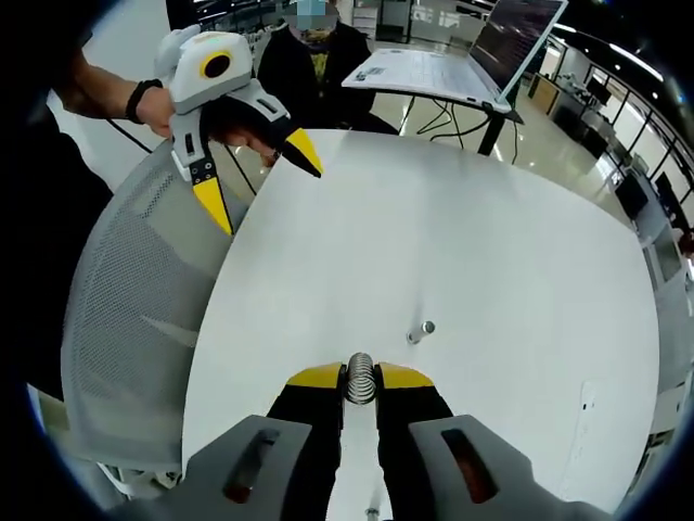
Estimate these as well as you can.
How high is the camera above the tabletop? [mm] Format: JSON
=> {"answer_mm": 250}
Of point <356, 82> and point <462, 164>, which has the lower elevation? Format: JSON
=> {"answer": "point <462, 164>"}
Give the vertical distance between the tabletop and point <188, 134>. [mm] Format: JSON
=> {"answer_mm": 183}
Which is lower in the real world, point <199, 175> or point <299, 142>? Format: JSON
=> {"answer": "point <299, 142>"}
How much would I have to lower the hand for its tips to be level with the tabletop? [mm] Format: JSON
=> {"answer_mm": 110}
